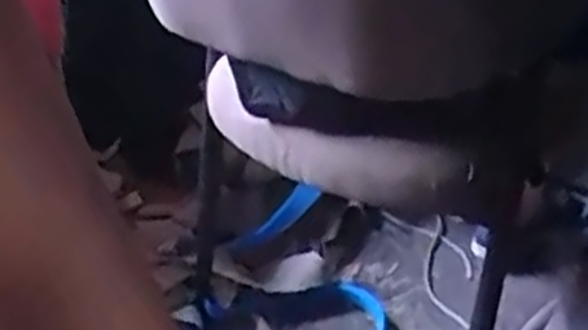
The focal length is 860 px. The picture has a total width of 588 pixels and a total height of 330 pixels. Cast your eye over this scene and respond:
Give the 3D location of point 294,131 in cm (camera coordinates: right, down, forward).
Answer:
(0.1, -4.2, 106.8)

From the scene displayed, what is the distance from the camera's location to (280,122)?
1.059 metres

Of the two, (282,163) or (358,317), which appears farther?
(358,317)

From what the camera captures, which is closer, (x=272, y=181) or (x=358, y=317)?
(x=358, y=317)

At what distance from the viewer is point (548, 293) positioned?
133.7 cm

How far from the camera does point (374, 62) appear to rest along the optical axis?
86.5 centimetres

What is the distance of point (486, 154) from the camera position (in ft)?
3.510

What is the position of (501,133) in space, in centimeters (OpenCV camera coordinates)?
(25.6, -3.8, 105.2)

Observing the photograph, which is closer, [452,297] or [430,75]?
[430,75]

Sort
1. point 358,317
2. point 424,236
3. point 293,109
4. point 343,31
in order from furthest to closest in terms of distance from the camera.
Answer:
point 424,236 > point 358,317 > point 293,109 > point 343,31

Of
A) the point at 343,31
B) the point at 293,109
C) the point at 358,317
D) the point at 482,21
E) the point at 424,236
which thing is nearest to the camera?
the point at 482,21

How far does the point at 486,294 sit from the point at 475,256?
1.123 feet

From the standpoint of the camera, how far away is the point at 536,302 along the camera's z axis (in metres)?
1.338

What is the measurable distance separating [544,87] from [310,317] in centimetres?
58.4

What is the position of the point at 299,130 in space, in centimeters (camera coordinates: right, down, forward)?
(0.7, -4.3, 106.4)

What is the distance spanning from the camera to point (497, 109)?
104.2 cm

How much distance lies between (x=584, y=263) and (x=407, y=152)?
563 millimetres

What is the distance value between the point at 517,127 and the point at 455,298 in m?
0.498

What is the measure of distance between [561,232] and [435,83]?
0.781 meters

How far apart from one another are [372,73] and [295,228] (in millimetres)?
1073

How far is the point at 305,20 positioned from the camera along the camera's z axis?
36.02 inches

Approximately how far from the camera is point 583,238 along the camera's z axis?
1.468 meters

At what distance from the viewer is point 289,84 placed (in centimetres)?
104.3
